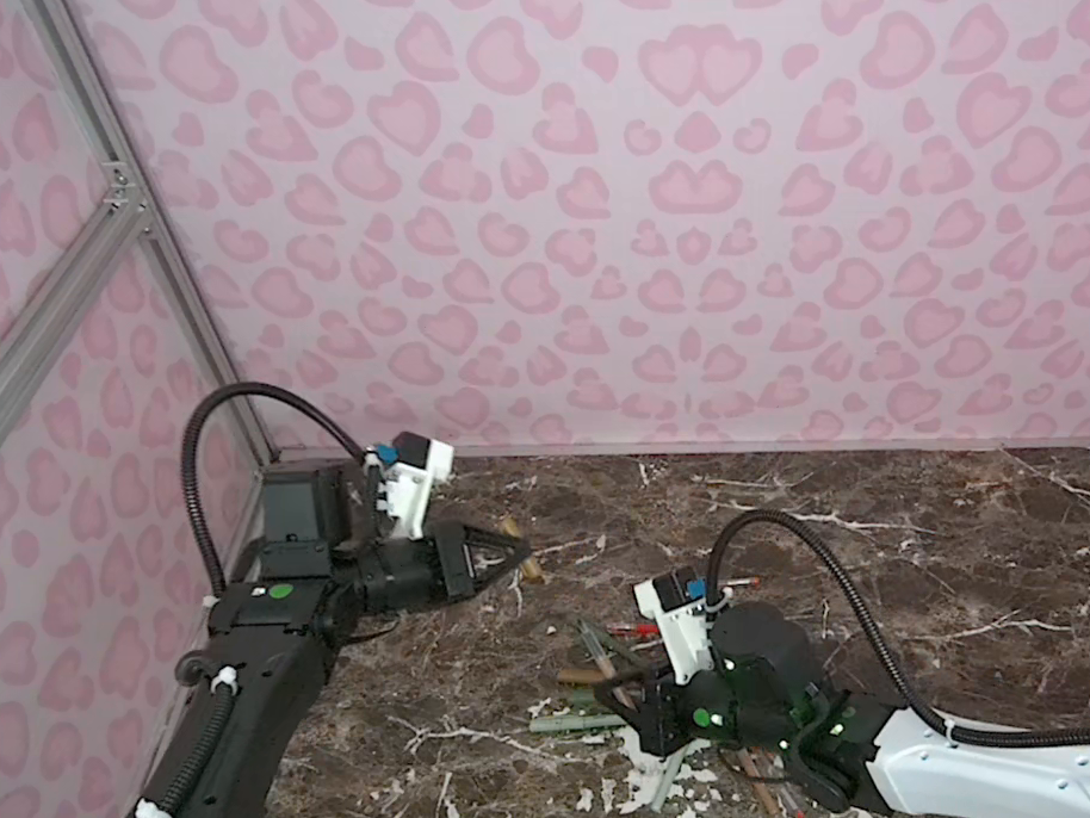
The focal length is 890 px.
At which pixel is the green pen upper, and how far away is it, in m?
(654, 667), 0.754 m
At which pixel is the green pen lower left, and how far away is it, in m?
(563, 722), 0.963 m
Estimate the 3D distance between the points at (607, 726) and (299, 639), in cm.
46.2
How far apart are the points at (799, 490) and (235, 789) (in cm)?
84.9
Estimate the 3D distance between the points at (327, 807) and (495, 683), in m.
0.212
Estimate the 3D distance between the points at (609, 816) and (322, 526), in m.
0.438
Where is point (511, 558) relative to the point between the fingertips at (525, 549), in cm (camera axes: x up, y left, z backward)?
-0.8, 1.0, 2.1
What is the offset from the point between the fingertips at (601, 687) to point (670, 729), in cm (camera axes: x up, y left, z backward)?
-1.9, -6.1, 8.4
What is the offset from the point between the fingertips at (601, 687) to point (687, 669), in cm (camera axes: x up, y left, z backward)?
2.8, -7.5, 7.4
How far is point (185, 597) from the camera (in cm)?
109.0
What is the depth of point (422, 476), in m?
0.743
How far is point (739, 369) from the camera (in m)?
1.170
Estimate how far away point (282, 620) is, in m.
0.580
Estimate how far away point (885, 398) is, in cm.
121.2
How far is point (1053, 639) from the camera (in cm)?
103.7
